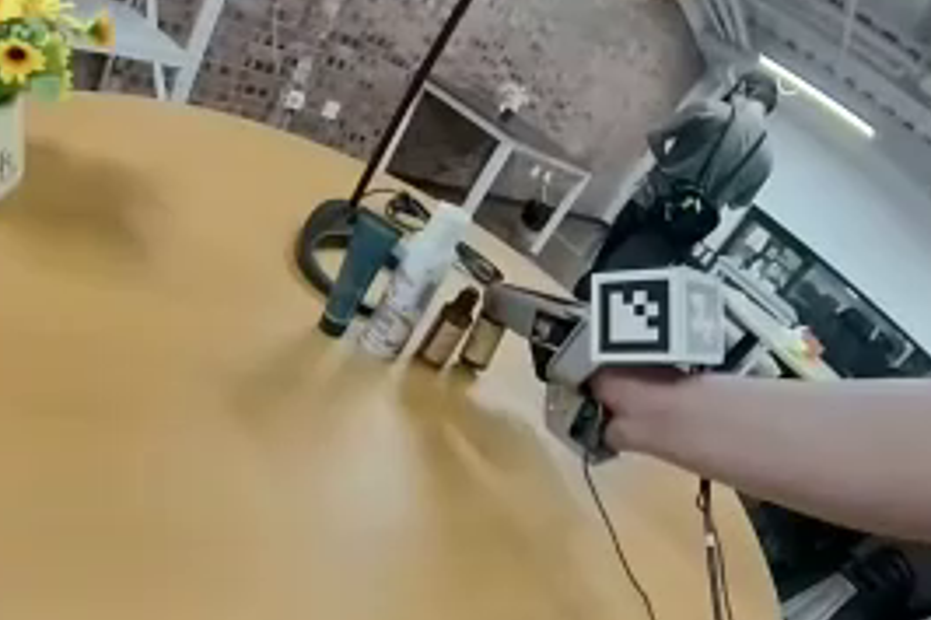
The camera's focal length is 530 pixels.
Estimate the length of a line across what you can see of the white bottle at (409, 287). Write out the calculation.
Physical span ≈ 13.9 cm
Opposite edges: (376, 355), (451, 205)
Apparent span = √((451 - 376)² + (355 - 205)²) = 168 px
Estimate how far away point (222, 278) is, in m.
0.410
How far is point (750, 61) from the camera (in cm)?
442.4
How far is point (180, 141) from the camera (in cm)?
54.6
